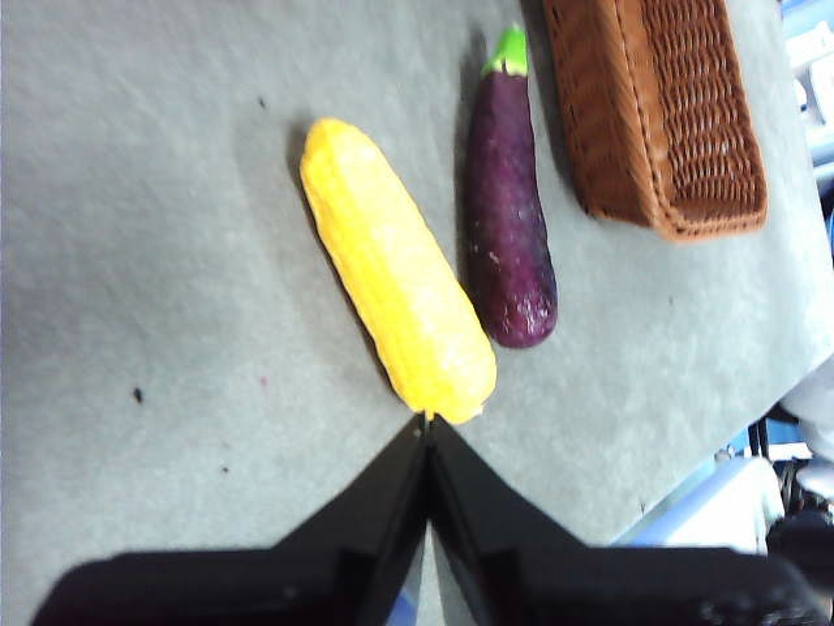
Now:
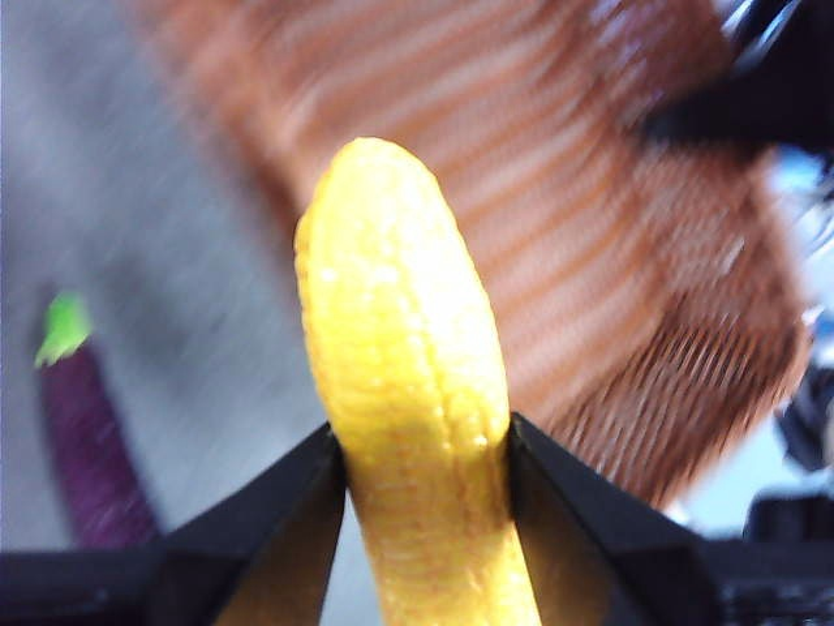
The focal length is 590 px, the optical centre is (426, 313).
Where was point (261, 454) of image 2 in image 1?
[570, 259]
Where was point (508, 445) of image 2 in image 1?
on the gripper
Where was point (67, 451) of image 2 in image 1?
[502, 151]
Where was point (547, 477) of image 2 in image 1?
on the gripper
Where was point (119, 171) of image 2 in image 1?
out of view
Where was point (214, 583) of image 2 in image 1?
on the gripper
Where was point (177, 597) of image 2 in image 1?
on the gripper
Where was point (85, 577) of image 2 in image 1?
on the gripper
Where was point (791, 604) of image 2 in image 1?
on the gripper
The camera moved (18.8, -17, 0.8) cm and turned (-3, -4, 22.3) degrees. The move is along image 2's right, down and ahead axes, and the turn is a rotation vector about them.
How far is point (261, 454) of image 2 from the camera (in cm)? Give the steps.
Same point in image 1: (570, 259)
Lens distortion: small
Without the rotation = (570, 259) rotated by (3, 4, -22.3) degrees = (576, 167)
Disparity in x = 576 - 261 = 315 px
Pixels from centre = 576 - 426 = 150 px
Depth = (focal length · move right - pixels from centre · move ahead) / disparity = (590 · 18.8 - 150 · 0.8) / 315 = (11092 - 120) / 315 = 10972 / 315 = 34.8 cm
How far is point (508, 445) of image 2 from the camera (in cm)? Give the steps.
Same point in image 1: it moves with the camera, so can't triangulate
Depth by eye ≈ 11.5 cm
